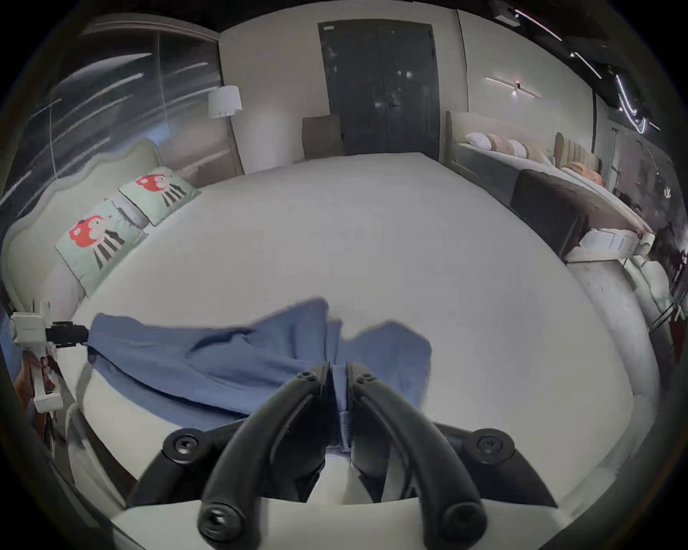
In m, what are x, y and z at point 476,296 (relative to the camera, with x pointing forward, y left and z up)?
(0.238, -0.179, -0.028)

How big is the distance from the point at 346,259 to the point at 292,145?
267.6cm

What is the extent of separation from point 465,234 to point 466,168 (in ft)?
7.51

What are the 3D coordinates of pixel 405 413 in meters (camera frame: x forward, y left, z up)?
(0.063, -0.023, -0.051)

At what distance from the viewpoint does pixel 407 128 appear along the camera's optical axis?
214.8cm

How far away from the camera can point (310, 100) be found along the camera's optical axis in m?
1.91

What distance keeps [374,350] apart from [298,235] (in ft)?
0.97

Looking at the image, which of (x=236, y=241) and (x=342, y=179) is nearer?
(x=236, y=241)

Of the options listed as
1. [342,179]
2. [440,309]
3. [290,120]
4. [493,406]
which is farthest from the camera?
[290,120]

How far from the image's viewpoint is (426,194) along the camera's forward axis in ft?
1.69

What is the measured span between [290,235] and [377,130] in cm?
259.6

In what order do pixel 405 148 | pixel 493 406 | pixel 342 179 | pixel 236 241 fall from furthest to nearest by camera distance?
pixel 405 148 → pixel 342 179 → pixel 236 241 → pixel 493 406

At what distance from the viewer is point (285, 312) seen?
0.825 feet

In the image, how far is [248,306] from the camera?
0.882 ft

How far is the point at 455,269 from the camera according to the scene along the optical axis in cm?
28.2

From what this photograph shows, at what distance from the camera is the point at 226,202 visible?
71.0 centimetres

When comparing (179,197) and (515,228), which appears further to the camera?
(179,197)

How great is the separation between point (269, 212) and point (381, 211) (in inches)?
12.15

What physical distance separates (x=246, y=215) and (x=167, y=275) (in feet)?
0.93

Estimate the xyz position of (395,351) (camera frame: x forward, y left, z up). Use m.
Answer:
(0.185, -0.049, -0.073)

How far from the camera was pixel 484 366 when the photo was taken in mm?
167

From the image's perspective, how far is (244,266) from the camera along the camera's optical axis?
346mm

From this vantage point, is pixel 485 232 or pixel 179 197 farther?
pixel 179 197
